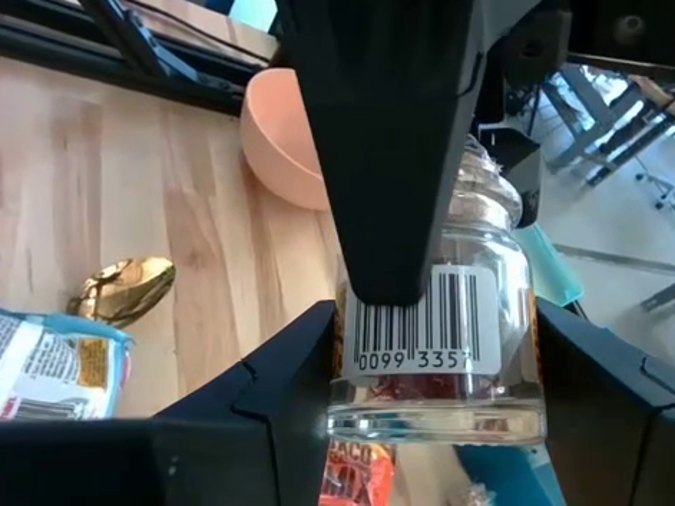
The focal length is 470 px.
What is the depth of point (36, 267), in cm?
28.7
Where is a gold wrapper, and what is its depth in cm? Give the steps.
Location: (125, 290)
Endpoints: (105, 268), (141, 315)
Size in the image = sqrt((141 - 105)**2 + (315 - 268)**2) = 59 px
Physical size ~ 3.9 cm
Depth = focal length * physical size / size in the image = 470 * 3.9 / 59 = 31.1 cm
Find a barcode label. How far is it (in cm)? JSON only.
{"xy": [417, 327], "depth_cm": 7.9}
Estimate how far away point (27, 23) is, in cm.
37.8
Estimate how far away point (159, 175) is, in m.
0.38
